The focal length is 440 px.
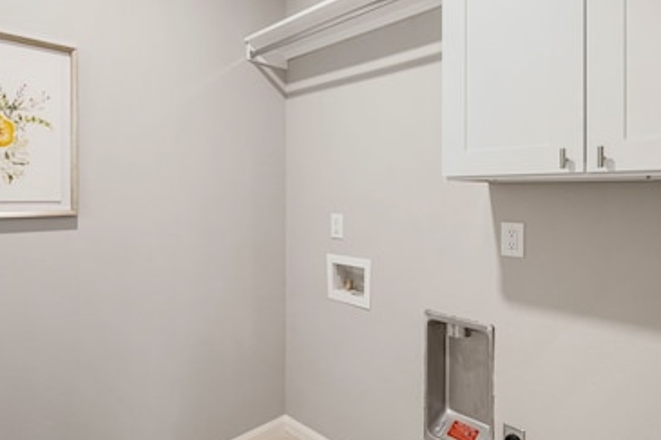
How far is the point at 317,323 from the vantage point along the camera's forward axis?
240cm

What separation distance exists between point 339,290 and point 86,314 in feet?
3.76

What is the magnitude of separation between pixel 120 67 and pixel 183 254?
2.93 ft

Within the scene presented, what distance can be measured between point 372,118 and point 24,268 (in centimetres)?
155

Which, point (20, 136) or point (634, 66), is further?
point (20, 136)

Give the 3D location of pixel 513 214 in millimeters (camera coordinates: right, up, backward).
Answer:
(644, 36, -1646)

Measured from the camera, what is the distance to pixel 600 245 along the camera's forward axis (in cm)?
148

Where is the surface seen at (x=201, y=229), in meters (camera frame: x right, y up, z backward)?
(-0.64, -0.03, -2.14)

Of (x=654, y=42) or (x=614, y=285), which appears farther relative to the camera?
(x=614, y=285)

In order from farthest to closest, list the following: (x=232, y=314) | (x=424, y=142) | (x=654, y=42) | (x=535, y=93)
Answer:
(x=232, y=314), (x=424, y=142), (x=535, y=93), (x=654, y=42)

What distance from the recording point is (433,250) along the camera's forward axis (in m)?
1.90

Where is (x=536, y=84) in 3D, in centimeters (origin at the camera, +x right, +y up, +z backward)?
(56, 38, -122)

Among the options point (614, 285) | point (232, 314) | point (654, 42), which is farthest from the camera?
point (232, 314)

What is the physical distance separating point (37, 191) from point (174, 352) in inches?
37.7

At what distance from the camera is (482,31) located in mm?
1299

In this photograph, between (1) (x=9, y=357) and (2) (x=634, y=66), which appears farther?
(1) (x=9, y=357)

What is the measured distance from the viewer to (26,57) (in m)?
1.48

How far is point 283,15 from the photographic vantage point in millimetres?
2403

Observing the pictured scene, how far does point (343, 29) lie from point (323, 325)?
1489 millimetres

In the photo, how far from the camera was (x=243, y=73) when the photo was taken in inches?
87.6

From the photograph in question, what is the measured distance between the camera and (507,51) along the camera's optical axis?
1.25 metres

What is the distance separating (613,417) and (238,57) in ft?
6.85

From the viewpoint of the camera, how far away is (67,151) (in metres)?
1.62
